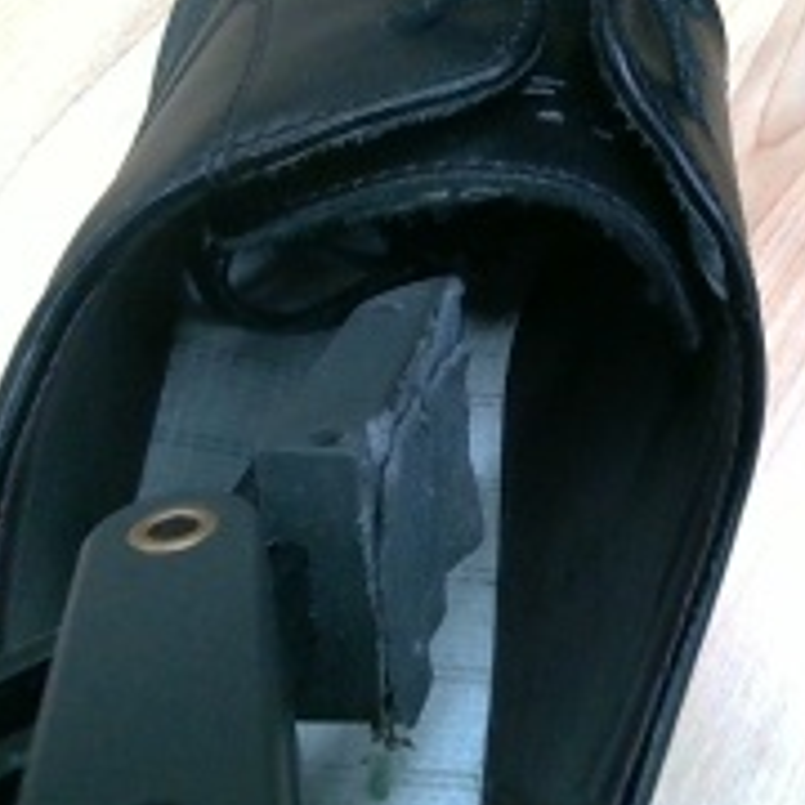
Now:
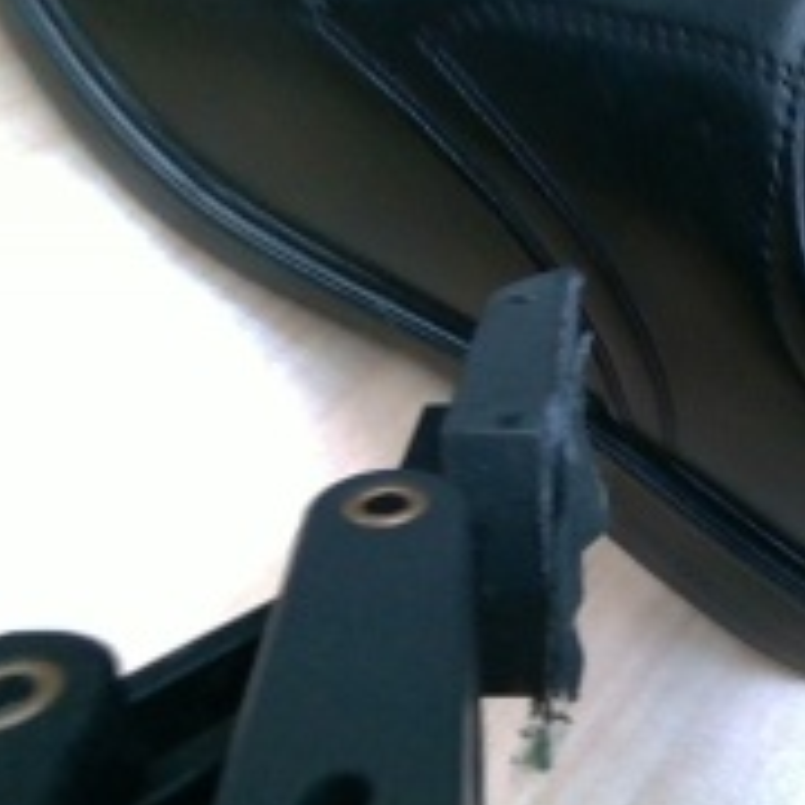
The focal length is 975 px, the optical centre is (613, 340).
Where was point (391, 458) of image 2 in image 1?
hidden
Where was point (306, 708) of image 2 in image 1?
on the gripper
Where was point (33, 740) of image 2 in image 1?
on the gripper
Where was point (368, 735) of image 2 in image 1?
on the gripper
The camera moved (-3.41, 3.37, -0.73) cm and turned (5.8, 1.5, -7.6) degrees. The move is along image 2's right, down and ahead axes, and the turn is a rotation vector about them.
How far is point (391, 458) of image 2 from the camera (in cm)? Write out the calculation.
Match in image 1: hidden, so can't triangulate
Depth by eye ≈ 17.6 cm
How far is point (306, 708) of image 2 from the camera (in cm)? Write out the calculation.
Match in image 1: it moves with the camera, so can't triangulate
Depth by eye ≈ 5.4 cm
